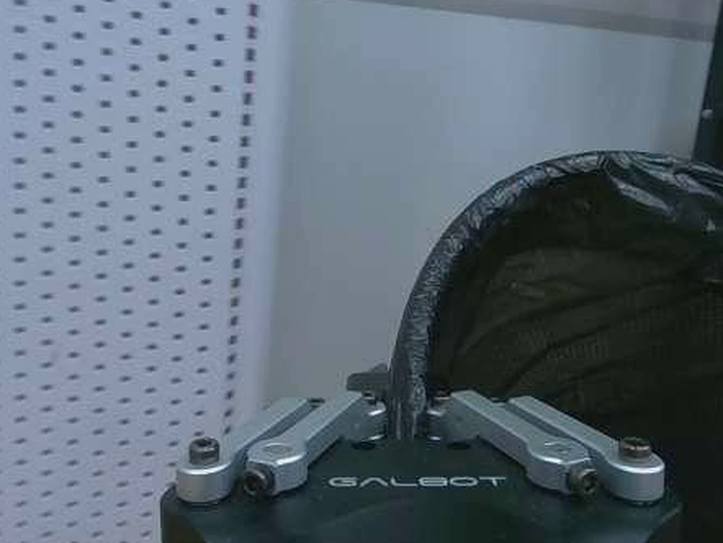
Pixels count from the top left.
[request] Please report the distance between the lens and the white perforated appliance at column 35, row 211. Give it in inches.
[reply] Somewhere near 16.7 in.
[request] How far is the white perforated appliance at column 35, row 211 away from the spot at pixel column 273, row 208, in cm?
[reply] My estimate is 15.8 cm.
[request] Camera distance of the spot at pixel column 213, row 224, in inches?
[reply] Roughly 17.4 in.
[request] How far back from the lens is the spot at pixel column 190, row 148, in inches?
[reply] Close to 16.9 in.
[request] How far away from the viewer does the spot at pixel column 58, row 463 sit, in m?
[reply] Approximately 0.469 m.
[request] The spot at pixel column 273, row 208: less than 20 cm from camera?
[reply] no
